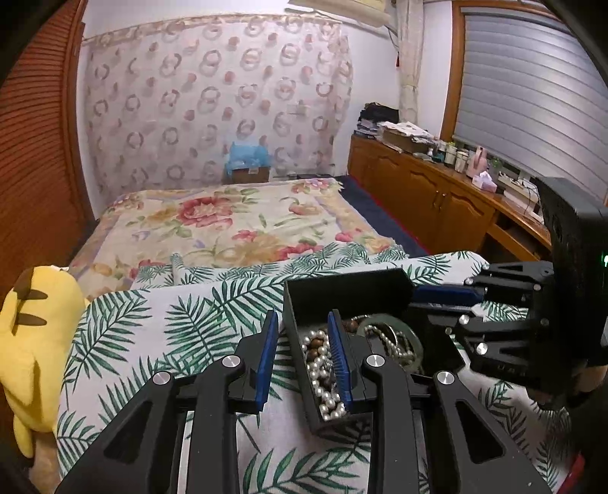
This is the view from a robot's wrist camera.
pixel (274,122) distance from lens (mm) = 1723
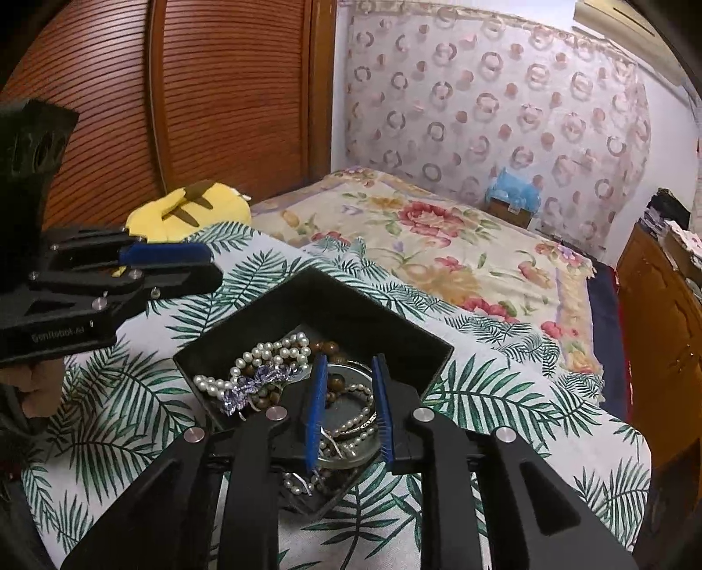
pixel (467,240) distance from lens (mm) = 935
